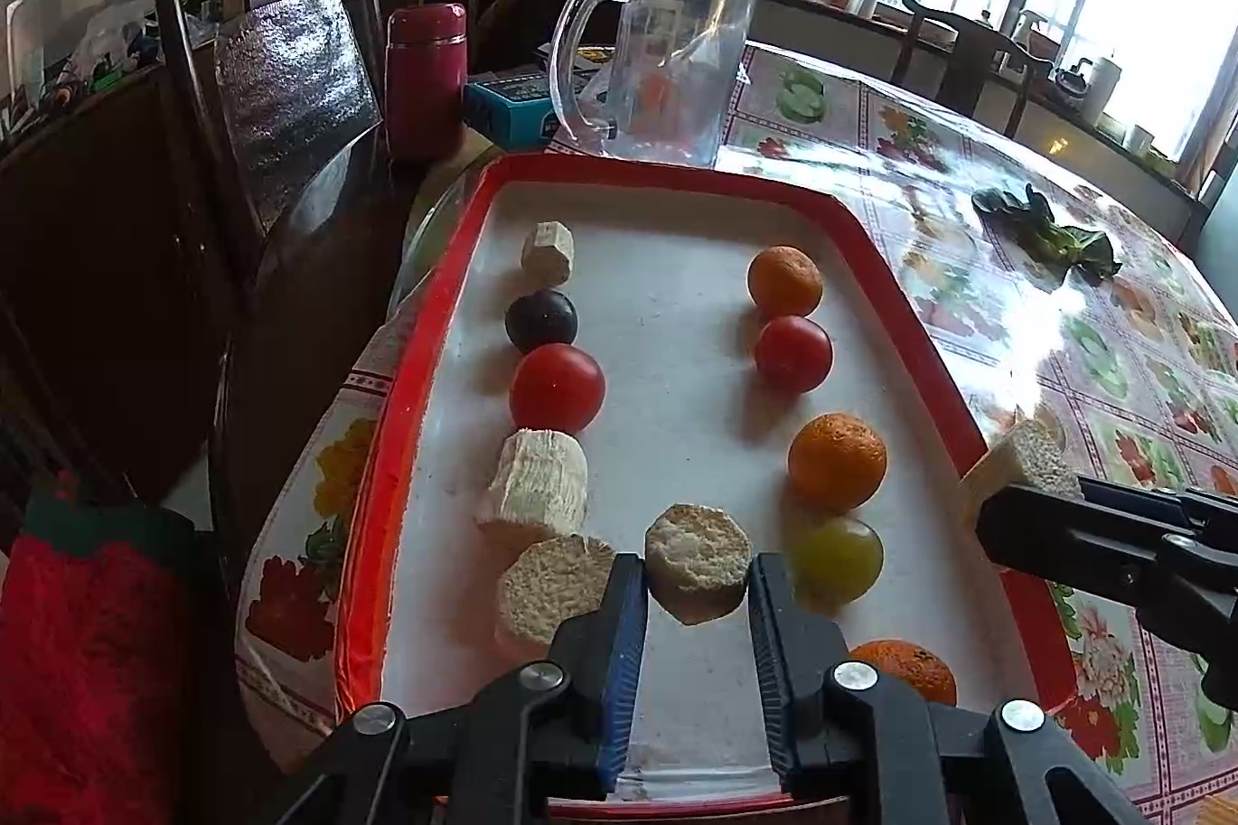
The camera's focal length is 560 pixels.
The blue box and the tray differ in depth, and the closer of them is the tray.
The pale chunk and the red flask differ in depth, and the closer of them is the pale chunk.
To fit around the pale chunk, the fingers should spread 2.2 centimeters.
